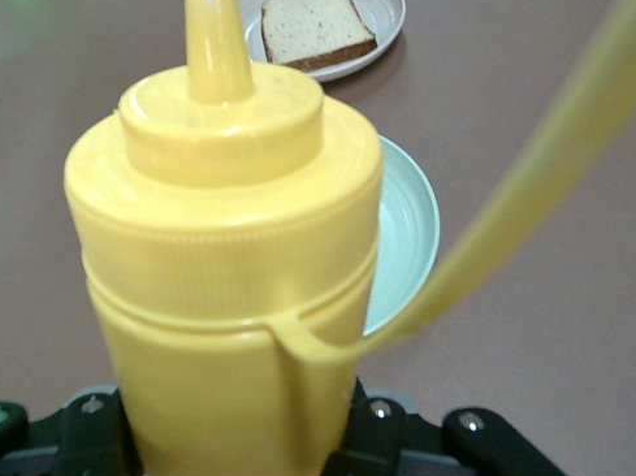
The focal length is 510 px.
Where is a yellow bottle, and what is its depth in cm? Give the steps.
Location: (224, 193)
Endpoints: (69, 201), (377, 201)
Apparent span = 377 − 69 = 308 px
Physical span ≈ 5.0 cm
Depth = focal length × physical span ÷ apparent span = 510 × 5.0 ÷ 308 = 8.3 cm
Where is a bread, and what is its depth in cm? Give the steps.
Location: (314, 29)
Endpoints: (263, 40), (358, 13)
Apparent span = √((358 − 263)² + (40 − 13)²) = 99 px
Physical span ≈ 10.3 cm
Depth = focal length × physical span ÷ apparent span = 510 × 10.3 ÷ 99 = 53.1 cm
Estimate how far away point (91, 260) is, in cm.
8.2
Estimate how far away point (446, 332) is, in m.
0.327
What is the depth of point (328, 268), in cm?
8.1
